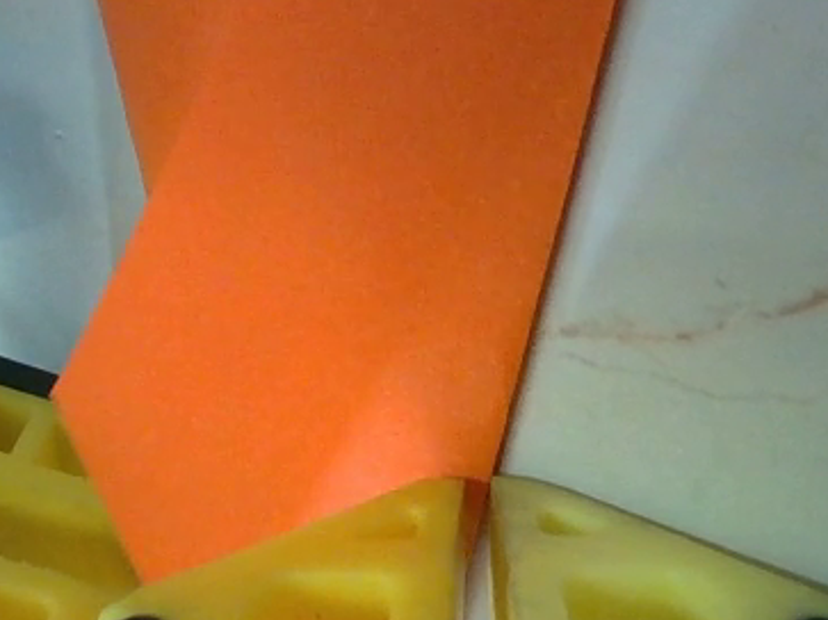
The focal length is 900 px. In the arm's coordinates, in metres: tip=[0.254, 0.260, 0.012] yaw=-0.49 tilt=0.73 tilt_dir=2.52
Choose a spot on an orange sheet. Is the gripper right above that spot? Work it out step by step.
Orange sheet: pixel (306, 338)
Spot straight below the gripper: (491, 514)
Offset right in the picture ≈ -0.023 m
Offset up in the picture ≈ 0.015 m
Picture right, in the arm's axes = (cos(yaw), sin(yaw)) = (cos(-0.49), sin(-0.49)) = (0.882, -0.471)
Picture up, in the arm's axes = (-sin(yaw), cos(yaw)) = (0.471, 0.882)
Move = offset right × picture right + offset up × picture up = -0.023 × (0.882, -0.471) + 0.015 × (0.471, 0.882) = (-0.013, 0.024) m
Goal = tip + move = (0.254, 0.260) + (-0.013, 0.024) = (0.241, 0.284) m
Length of the move = √((-0.013)² + 0.024²) = 0.027 m
Lined up (within 0.02 m)? 0.027 ≥ 0.02, so no
